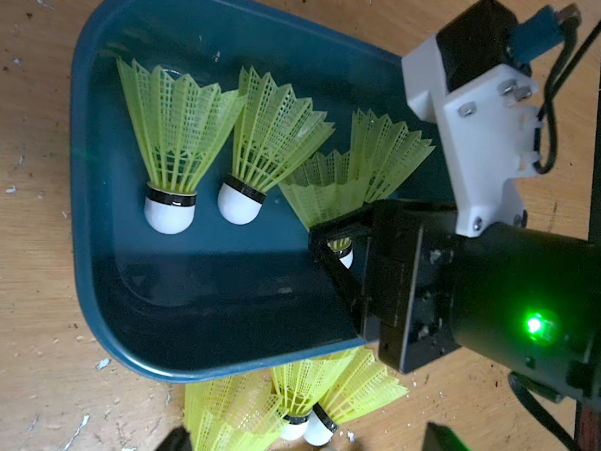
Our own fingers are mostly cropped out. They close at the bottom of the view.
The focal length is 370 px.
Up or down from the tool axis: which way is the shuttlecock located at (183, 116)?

Move the gripper up.

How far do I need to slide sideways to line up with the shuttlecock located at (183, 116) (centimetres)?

My estimate is 5.5 centimetres to the left.

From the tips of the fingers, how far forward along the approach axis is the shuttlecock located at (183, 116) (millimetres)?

The shuttlecock located at (183, 116): 118 millimetres.

